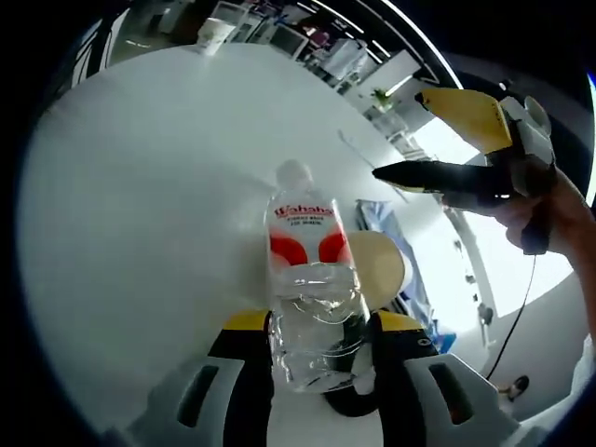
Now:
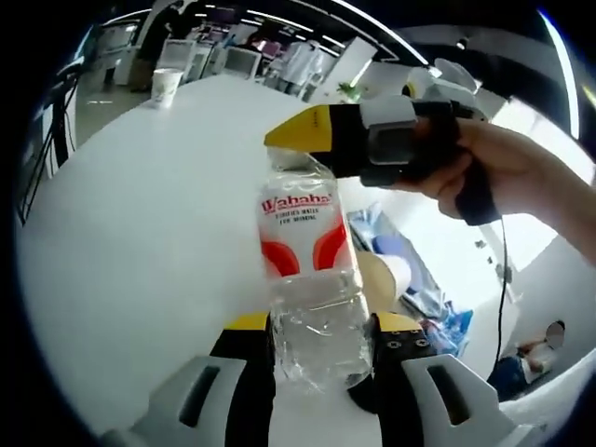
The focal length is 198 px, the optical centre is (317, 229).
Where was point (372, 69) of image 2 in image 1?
[409, 84]
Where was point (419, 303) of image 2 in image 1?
[410, 310]
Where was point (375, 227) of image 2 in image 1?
[383, 223]
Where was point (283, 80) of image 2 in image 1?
[323, 70]
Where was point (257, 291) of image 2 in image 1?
[254, 245]
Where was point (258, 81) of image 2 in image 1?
[298, 64]
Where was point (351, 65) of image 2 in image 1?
[391, 75]
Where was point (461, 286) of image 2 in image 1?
[449, 309]
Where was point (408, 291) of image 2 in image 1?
[401, 294]
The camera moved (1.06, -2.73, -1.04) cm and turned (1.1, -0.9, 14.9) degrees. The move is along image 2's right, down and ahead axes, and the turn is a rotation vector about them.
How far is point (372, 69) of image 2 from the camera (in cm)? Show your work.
Match in image 1: (409, 84)
Lens distortion: too large to triangulate
Estimated depth ≈ 430.3 cm
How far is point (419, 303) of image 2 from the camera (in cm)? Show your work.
Match in image 1: (410, 310)
Lens distortion: too large to triangulate
Estimated depth ≈ 25.0 cm
